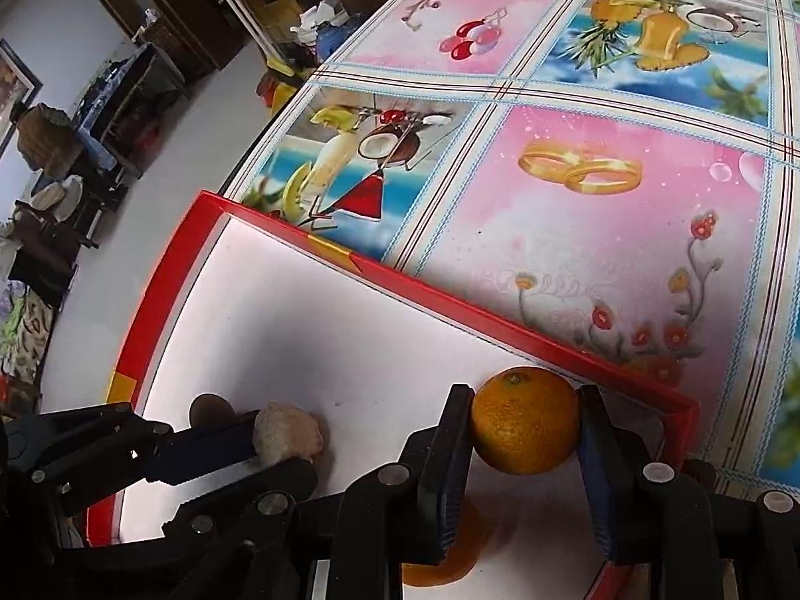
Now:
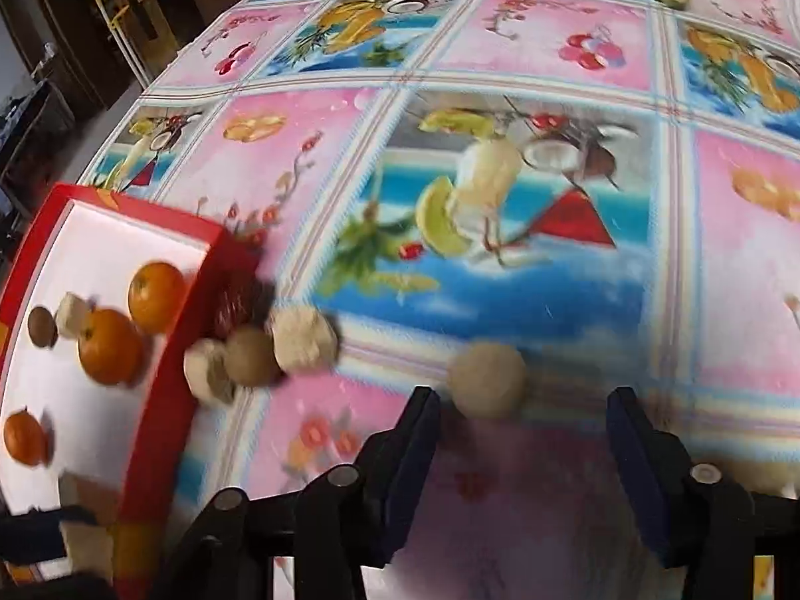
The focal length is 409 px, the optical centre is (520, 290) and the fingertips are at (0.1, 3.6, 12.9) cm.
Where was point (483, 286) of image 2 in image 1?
out of view
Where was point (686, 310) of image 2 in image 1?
out of view
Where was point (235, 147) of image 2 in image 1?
[556, 196]
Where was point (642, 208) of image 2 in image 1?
out of view
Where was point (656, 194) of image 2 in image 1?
out of view
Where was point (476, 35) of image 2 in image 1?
out of view
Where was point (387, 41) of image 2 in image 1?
[725, 74]
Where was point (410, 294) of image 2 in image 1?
out of view
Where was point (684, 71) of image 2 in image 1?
out of view
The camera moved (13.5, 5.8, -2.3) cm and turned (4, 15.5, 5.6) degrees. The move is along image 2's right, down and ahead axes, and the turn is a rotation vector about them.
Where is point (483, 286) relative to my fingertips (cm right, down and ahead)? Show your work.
In image 1: out of view, so can't triangulate
Depth ≈ 14.5 cm
Right of the camera = (x - centre x) · depth / focal length = (483 - 520) · 14.5 / 409 = -1.3 cm
Down from the camera = (y - centre y) · depth / focal length = (286 - 290) · 14.5 / 409 = -0.1 cm
Offset = (right, down, depth) - fingertips = (-1.3, -0.1, 14.5) - (0.1, 3.6, 12.9) = (-1.4, -3.7, 1.6) cm
If I closed now, would that point be between the fingertips? no
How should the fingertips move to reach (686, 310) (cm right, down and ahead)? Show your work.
In image 1: out of view, so can't triangulate
Depth ≈ 14.0 cm
Right of the camera ≈ 6.0 cm
Down from the camera ≈ 0.7 cm
Offset = (right, down, depth) - fingertips = (6.0, 0.7, 14.0) - (0.1, 3.6, 12.9) = (5.9, -2.9, 1.1) cm
If I closed now, would that point be between the fingertips? no
